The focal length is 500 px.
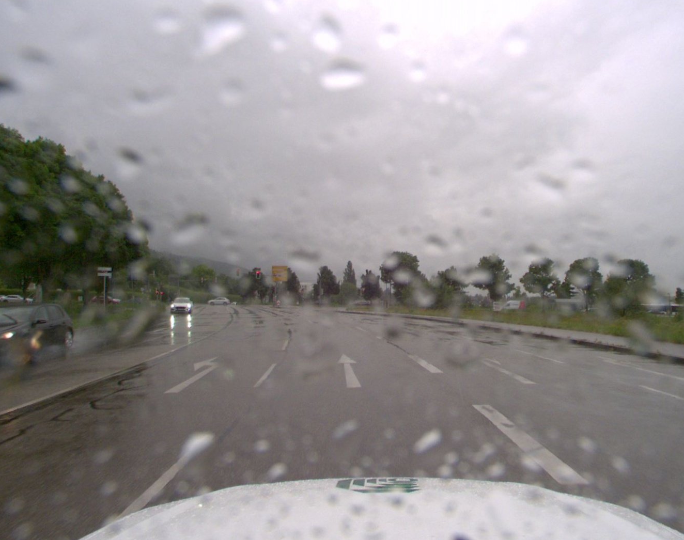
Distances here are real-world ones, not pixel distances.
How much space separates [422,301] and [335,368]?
61.0 metres

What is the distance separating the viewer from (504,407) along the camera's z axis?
22.4 ft

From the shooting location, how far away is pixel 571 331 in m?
21.2

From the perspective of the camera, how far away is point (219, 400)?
792 centimetres

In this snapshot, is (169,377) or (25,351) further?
(25,351)

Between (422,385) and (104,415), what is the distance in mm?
4984

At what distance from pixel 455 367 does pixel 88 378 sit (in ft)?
25.8

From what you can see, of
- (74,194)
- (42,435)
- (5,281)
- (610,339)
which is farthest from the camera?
(5,281)

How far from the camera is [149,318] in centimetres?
4236

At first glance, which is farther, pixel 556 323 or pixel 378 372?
pixel 556 323

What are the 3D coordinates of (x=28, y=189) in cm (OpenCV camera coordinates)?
(-1596, -404, 2691)

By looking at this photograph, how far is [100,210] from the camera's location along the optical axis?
122 ft

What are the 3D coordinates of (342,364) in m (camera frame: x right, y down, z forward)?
(0.06, 2.24, 11.84)

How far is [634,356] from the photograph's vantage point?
543 inches

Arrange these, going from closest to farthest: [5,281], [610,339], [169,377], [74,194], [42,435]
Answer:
1. [42,435]
2. [169,377]
3. [610,339]
4. [74,194]
5. [5,281]

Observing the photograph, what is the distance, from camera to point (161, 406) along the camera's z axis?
7.71 meters

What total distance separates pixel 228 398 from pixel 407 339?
36.8ft

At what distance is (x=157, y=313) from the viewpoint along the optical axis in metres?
48.8

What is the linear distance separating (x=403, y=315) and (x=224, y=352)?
32281 mm

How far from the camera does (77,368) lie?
12.4m

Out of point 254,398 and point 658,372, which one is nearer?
point 254,398

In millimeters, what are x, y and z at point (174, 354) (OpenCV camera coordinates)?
(-4667, 2401, 14418)

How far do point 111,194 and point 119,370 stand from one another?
3839cm
